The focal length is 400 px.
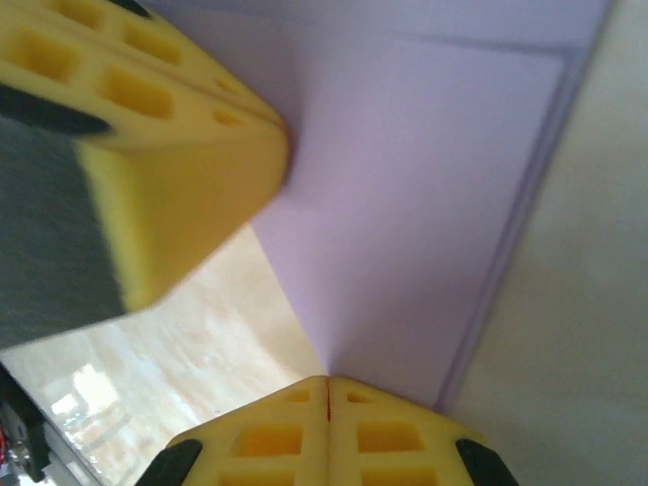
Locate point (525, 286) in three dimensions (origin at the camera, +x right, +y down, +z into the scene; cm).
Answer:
(3.3, 0.6, 6.4)

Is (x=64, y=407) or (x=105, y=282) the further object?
(x=64, y=407)

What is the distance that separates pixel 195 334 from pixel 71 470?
21.5 cm

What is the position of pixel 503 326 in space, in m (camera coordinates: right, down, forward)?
(0.031, 0.014, 0.068)

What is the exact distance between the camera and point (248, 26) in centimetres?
8.0

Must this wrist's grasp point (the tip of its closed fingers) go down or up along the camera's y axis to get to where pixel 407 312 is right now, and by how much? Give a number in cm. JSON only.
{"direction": "up", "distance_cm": 2.3}

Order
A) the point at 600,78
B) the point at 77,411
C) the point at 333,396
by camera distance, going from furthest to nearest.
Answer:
the point at 77,411 > the point at 333,396 > the point at 600,78

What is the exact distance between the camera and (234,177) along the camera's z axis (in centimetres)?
6.9

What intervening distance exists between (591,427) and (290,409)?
5.1 cm

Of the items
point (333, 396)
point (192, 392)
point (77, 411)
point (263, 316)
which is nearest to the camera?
point (333, 396)

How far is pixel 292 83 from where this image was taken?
78mm

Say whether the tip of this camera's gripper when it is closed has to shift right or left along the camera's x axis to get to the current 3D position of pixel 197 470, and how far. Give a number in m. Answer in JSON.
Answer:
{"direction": "left", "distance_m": 0.019}

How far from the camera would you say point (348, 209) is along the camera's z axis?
0.259ft

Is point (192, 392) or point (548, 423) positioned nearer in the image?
point (548, 423)

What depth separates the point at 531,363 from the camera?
0.219ft

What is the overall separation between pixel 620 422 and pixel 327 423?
0.05m

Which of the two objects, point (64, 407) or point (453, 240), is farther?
point (64, 407)

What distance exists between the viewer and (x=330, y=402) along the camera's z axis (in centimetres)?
7.7

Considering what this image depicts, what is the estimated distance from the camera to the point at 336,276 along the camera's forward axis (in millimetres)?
85

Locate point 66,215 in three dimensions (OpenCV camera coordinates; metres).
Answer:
(-0.034, -0.004, 0.052)

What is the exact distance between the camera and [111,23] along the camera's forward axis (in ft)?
0.22

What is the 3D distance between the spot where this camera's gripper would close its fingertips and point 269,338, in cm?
2.2

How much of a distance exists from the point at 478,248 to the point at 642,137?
0.03 meters

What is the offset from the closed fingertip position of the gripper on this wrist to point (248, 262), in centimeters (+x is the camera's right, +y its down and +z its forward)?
(-2.0, -3.1, 0.7)

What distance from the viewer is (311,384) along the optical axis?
0.278 ft

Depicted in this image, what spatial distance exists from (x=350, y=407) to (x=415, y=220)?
0.121 ft
